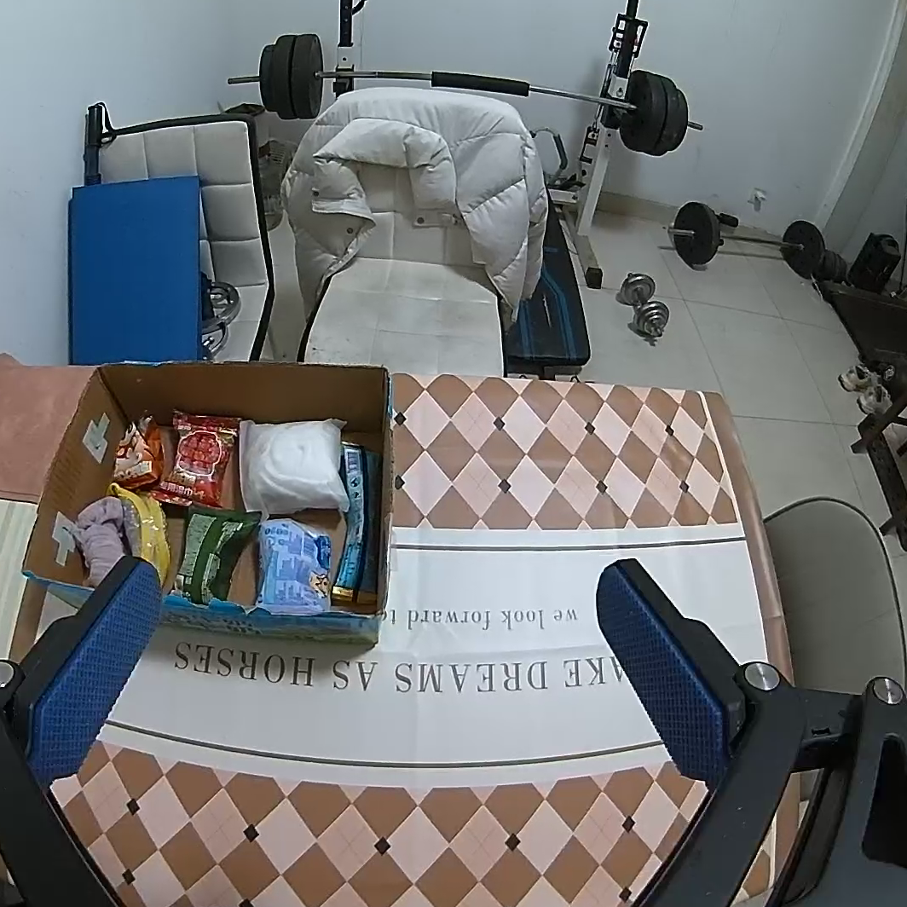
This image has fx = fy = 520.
Side to side, the width of the white soft bag is about 10.7 centimeters.
Seen from the camera, the open cardboard box lies at a depth of 50.7 centimeters.
The z-distance from the camera to the purple cloth is 48.9 centimeters.
